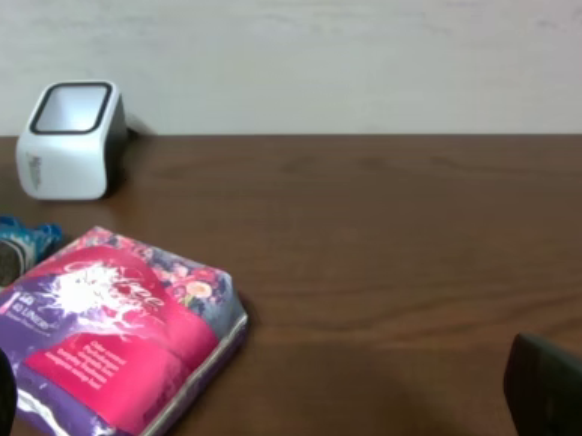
remaining TCP advance to the purple package near (x=115, y=325)? Round it. -> 13 cm.
State whether the purple package near (x=115, y=325) appears left or right of the gripper. -> Left.
